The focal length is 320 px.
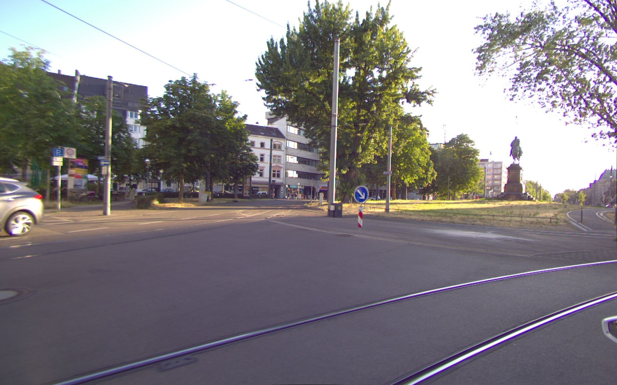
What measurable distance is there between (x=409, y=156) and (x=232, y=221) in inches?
1496

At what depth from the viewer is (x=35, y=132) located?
2021cm

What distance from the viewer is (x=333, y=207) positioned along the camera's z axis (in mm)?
19793

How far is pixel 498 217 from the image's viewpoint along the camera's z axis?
20.7 m

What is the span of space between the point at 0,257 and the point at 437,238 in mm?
11517

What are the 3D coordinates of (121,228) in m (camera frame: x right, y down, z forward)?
(-6.62, 1.15, 11.09)

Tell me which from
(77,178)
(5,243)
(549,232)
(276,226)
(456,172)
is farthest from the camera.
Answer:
(456,172)

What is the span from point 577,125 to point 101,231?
37413 millimetres

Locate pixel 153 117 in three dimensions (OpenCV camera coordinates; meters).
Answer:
(-14.54, -6.84, 29.20)

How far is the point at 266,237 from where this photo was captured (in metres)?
9.95

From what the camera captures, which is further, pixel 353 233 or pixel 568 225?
pixel 568 225

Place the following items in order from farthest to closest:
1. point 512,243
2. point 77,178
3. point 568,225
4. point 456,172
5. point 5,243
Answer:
1. point 456,172
2. point 77,178
3. point 568,225
4. point 512,243
5. point 5,243

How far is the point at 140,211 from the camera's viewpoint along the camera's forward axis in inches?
791

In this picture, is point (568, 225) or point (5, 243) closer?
point (5, 243)

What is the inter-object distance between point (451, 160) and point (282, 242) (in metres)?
74.4

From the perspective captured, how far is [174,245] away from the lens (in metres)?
7.91

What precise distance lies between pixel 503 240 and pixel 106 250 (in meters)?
12.1

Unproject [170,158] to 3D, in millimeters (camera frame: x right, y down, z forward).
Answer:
(-11277, -2834, 25432)

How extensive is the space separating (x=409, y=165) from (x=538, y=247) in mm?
40236

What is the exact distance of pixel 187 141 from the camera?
1082 inches

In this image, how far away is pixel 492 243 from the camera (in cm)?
1025

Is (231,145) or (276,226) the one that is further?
(231,145)

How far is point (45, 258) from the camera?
20.6 ft
